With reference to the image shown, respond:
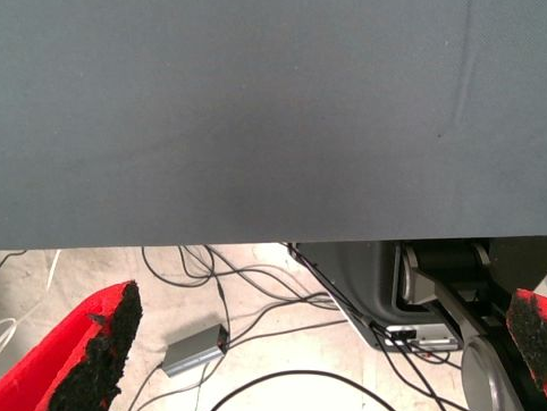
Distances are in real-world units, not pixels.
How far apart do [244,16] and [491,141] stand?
0.152 m

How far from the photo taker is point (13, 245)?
10.77 inches

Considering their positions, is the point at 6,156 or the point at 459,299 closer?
the point at 6,156

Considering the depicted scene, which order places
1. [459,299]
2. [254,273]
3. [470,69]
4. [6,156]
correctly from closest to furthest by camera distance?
[470,69] → [6,156] → [459,299] → [254,273]

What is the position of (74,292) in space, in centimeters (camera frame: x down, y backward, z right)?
(28.2, -146.3, -64.7)

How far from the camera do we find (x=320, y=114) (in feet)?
0.784

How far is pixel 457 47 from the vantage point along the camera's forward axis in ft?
0.732

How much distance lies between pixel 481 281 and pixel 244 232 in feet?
2.421

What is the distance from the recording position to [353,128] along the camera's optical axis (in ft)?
0.795

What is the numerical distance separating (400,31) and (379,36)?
0.035 ft

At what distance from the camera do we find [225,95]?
23.5cm

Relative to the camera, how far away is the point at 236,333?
1516 mm

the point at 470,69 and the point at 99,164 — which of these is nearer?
the point at 470,69

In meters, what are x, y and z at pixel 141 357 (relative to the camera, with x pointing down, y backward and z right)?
(0.532, -1.580, -0.464)

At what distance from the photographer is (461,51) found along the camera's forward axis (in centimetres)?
22.4

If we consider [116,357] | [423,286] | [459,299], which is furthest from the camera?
[423,286]

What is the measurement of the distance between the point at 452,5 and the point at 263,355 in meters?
1.489

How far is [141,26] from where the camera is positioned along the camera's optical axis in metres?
0.221

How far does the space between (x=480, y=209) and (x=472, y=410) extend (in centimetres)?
45.0

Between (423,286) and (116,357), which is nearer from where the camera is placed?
(116,357)

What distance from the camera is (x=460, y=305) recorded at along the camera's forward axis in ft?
2.366

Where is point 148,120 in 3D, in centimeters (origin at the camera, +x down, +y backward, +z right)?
(-4.6, -24.1, -6.8)

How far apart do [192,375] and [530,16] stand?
5.303 ft
